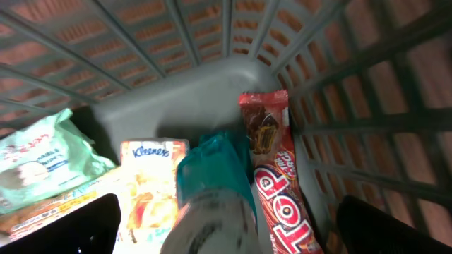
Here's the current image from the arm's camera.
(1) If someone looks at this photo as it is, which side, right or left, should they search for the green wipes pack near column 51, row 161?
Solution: left
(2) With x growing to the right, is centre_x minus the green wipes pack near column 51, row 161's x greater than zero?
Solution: yes
